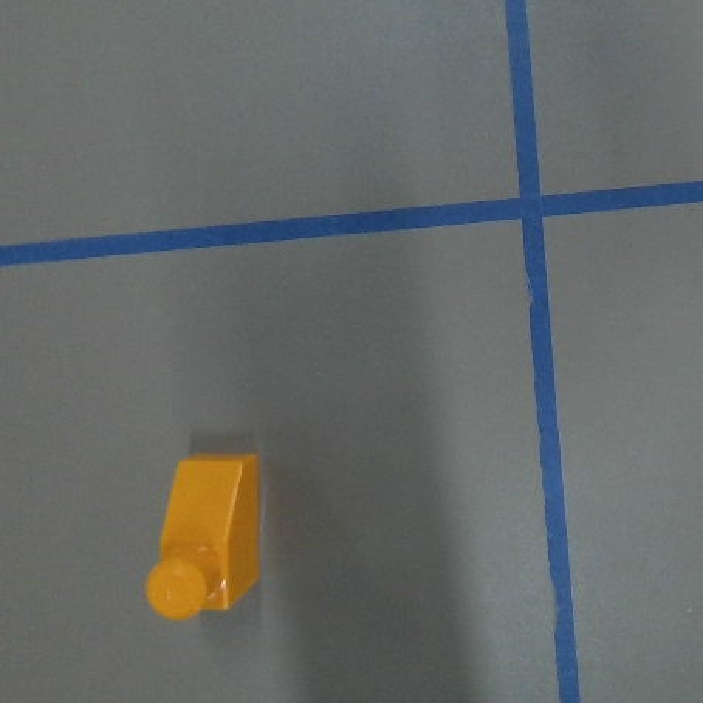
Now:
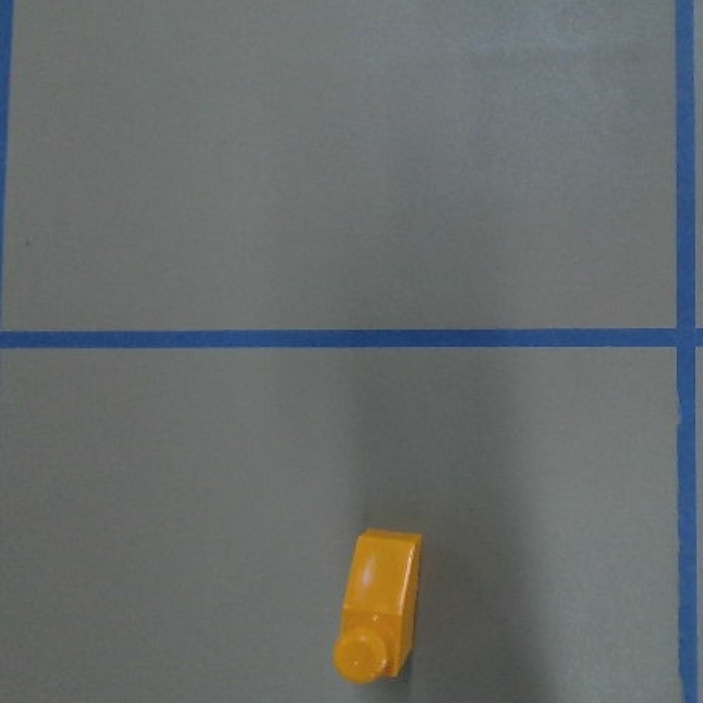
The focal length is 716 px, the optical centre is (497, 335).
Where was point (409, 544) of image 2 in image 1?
[237, 467]
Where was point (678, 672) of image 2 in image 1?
[550, 575]
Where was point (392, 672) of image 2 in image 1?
[222, 606]
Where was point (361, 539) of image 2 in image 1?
[183, 465]
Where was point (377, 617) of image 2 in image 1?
[203, 547]
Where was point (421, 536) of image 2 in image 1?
[258, 457]
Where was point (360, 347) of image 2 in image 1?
[165, 251]
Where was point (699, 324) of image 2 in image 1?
[543, 191]
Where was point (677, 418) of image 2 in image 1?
[528, 300]
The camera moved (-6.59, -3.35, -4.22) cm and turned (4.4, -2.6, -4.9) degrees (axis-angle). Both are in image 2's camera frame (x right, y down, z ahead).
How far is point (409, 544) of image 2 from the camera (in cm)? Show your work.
In image 1: (237, 467)
Lens distortion: small
With the camera's turn undone = (237, 467) rotated by (-4.4, 2.6, 4.9) degrees = (257, 501)
Parallax in x = 257 - 409 = -152 px
Pixels from centre = 257 - 497 = -240 px
Depth = (focal length * move right - pixels from centre * move ahead) / parallax = (716 * (-6.59) - (-240) * (-4.22)) / (-152) = (-4718.44 - 1012.8) / (-152) = -5731.24 / (-152) = 37.7 cm
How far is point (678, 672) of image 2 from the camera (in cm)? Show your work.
In image 1: (550, 575)
Lens distortion: small
With the camera's turn undone = (550, 575) rotated by (-4.4, 2.6, 4.9) degrees = (561, 644)
Parallax in x = 561 - 678 = -117 px
Pixels from centre = 561 - 497 = 64 px
Depth = (focal length * move right - pixels from centre * move ahead) / parallax = (716 * (-6.59) - 64 * (-4.22)) / (-117) = (-4718.44 - (-270.08)) / (-117) = -4448.36 / (-117) = 38.0 cm
